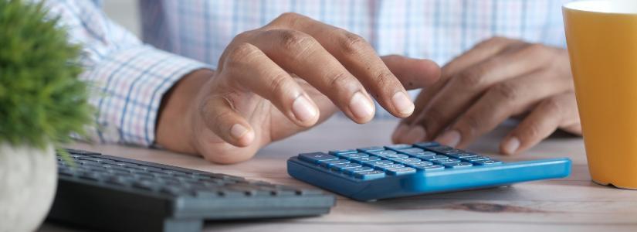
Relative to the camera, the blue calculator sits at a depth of 62.9 centimetres.
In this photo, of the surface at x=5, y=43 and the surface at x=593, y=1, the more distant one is the surface at x=593, y=1.
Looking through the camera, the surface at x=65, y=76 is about 50.8 centimetres away.
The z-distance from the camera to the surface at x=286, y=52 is 69.1 centimetres.
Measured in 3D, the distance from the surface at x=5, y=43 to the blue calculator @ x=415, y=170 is 21.9 centimetres.
